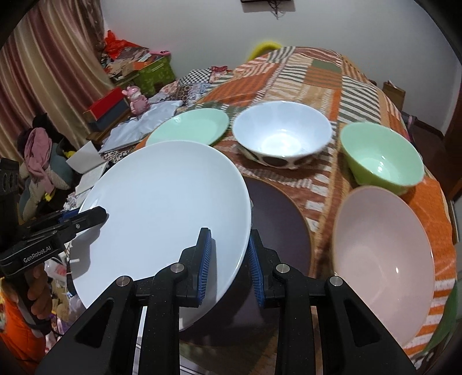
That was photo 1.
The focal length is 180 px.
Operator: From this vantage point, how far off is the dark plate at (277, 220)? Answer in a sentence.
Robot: That's 171 millimetres.
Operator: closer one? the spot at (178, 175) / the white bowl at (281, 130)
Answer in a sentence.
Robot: It's the spot at (178, 175).
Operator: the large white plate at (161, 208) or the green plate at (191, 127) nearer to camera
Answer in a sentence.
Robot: The closer one is the large white plate.
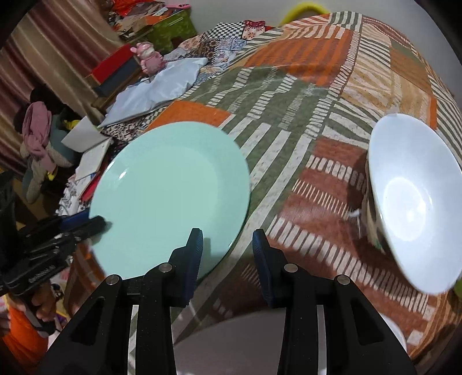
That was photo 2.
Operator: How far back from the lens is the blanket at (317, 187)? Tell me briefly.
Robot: About 130 millimetres.
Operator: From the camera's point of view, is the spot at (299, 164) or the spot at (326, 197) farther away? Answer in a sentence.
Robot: I think the spot at (299, 164).
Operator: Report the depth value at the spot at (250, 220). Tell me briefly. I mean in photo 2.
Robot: Somewhere near 137 millimetres.
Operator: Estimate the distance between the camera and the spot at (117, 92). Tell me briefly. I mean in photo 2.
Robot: 705 millimetres, roughly.
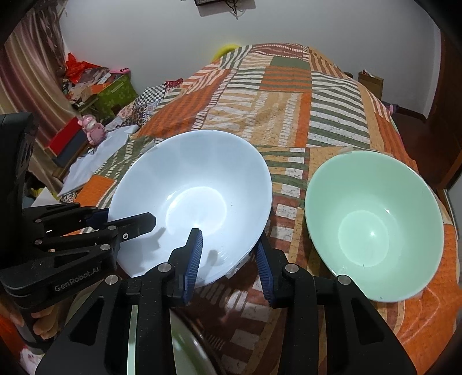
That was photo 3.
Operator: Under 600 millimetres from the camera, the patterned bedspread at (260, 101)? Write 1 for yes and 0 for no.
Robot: 1
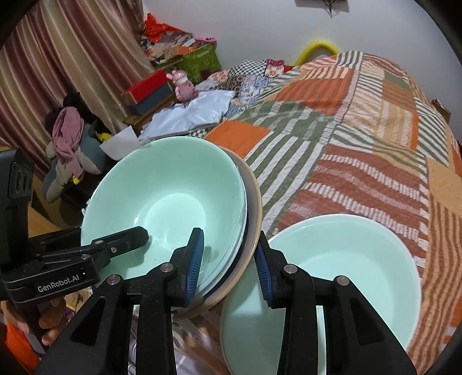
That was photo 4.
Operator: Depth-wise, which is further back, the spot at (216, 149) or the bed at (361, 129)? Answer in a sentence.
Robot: It would be the bed at (361, 129).
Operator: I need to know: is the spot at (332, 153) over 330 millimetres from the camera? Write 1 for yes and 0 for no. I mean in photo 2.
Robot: 0
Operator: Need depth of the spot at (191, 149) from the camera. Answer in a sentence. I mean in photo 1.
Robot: The spot at (191, 149) sits about 163 millimetres away.
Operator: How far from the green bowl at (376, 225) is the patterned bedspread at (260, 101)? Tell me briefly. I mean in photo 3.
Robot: Somewhere around 299 millimetres.
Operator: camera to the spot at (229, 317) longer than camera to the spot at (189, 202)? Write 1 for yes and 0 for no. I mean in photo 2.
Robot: 0
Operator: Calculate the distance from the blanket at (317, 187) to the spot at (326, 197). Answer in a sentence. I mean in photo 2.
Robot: I'd say 11 millimetres.
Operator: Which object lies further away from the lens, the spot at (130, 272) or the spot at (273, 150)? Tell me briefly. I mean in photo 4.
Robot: Farther: the spot at (273, 150)
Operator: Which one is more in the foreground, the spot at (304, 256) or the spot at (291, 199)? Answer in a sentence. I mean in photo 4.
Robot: The closer one is the spot at (304, 256).
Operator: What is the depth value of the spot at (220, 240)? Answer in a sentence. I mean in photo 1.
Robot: The camera is 121 millimetres from the spot at (220, 240).
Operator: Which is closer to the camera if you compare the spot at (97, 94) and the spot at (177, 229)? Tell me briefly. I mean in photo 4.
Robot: The spot at (177, 229), I think.
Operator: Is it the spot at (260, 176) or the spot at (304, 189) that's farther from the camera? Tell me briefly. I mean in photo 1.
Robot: Looks like the spot at (260, 176).
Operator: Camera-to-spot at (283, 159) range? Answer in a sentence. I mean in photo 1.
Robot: The spot at (283, 159) sits about 199 millimetres away.
